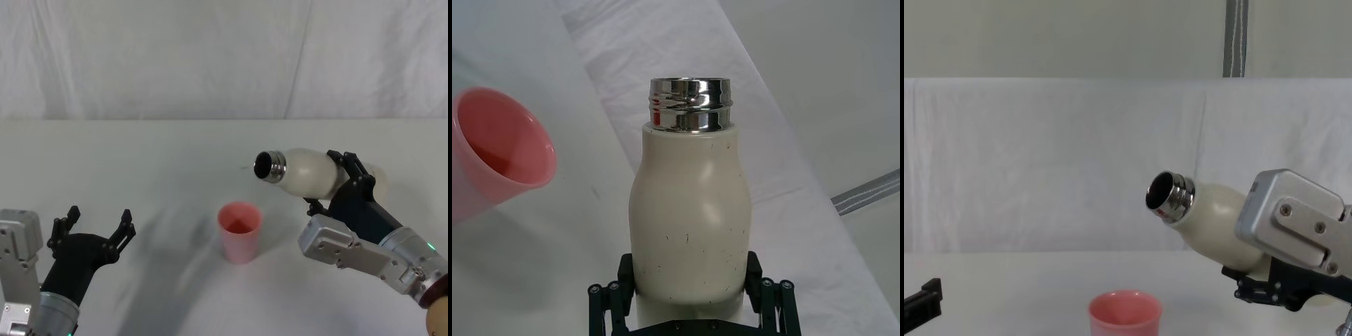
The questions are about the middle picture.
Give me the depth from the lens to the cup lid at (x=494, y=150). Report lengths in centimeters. around 19.2 cm
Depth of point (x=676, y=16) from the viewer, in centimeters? around 59.3 cm
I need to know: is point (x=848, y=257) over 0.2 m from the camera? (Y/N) Y
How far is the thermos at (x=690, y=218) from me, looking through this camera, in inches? around 4.7 in
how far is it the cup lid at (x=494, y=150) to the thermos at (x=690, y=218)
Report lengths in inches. around 6.2 in
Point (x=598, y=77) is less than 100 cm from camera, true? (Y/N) Y
